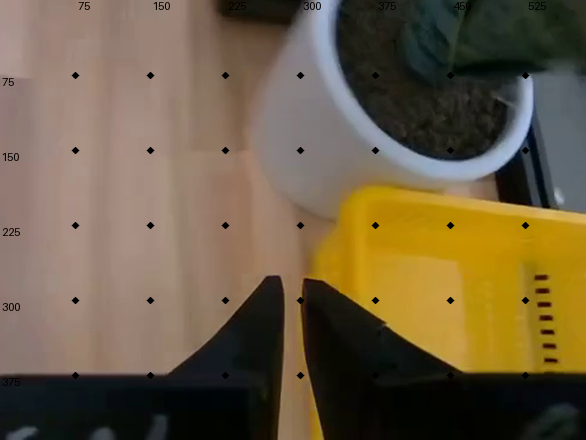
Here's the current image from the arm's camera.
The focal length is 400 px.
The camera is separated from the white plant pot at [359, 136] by 0.13 m.
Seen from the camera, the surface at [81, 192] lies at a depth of 0.16 m.
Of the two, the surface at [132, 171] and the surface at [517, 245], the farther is the surface at [517, 245].
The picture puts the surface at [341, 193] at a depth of 0.16 m.
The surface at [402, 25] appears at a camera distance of 0.14 m.
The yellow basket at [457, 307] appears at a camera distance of 0.21 m.
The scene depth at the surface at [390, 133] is 0.14 m.
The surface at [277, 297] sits 0.09 m from the camera.
